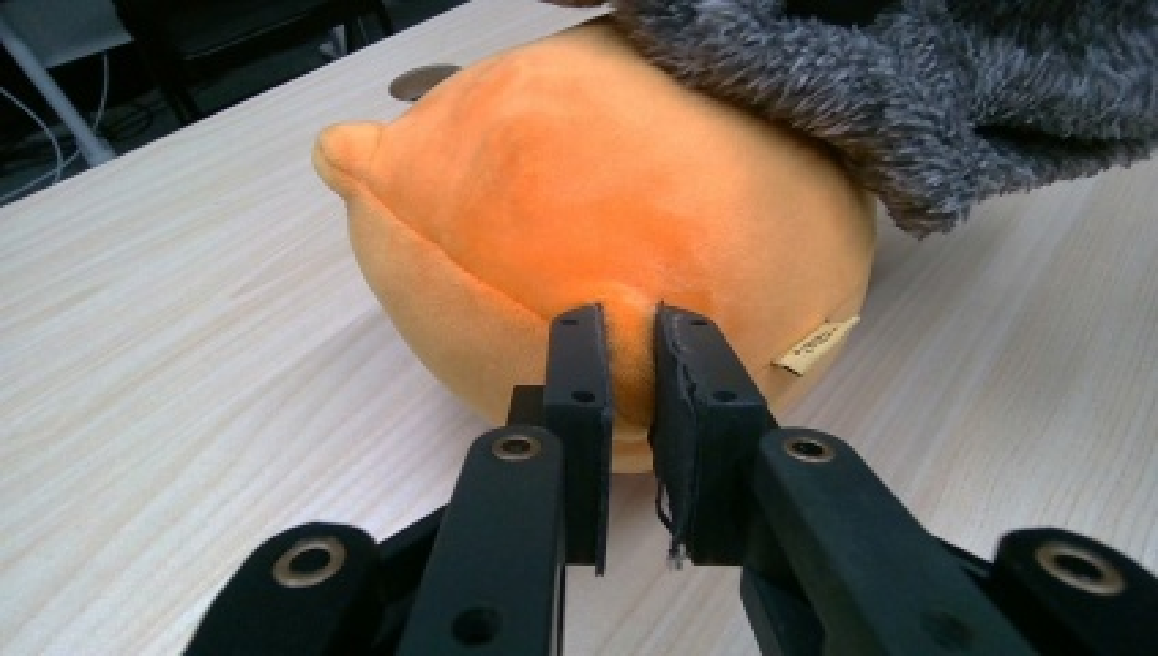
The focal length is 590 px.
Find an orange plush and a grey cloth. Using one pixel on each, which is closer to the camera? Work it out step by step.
Orange plush: at (569, 184), depth ≈ 10.0 cm
Grey cloth: at (976, 99), depth ≈ 13.8 cm
Comparison: 10.0 < 13.8
Closer: orange plush
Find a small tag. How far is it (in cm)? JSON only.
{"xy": [826, 337], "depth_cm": 11.3}
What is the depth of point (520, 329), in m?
0.101
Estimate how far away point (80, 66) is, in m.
1.485
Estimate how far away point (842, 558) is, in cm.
5.4
